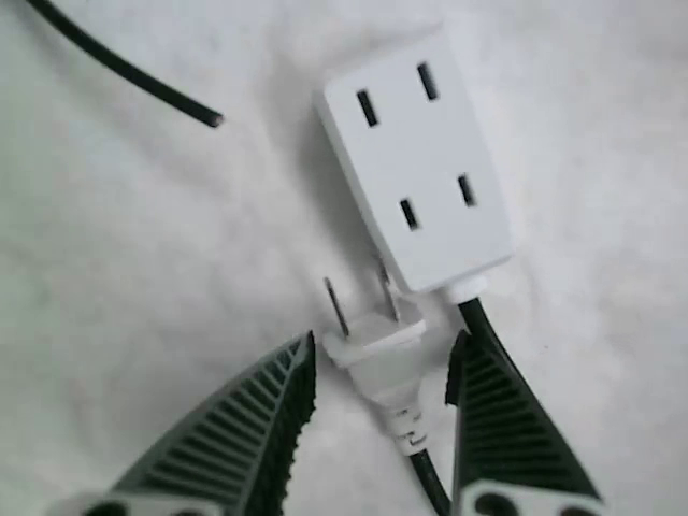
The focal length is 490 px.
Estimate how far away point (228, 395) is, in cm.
9.9
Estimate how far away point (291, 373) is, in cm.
10.8
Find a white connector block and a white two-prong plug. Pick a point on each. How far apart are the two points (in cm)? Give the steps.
White connector block: pixel (395, 110), depth: about 9.6 cm
White two-prong plug: pixel (378, 348), depth: about 11.6 cm
Gap across the image: about 5.1 cm
Depth gap = 11.6 - 9.6 = 2.0 cm
Total distance = sqrt(gap across the image^2 + depth gap^2) = sqrt(5.1^2 + 2.0^2) = 5.5 cm
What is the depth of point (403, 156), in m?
0.10
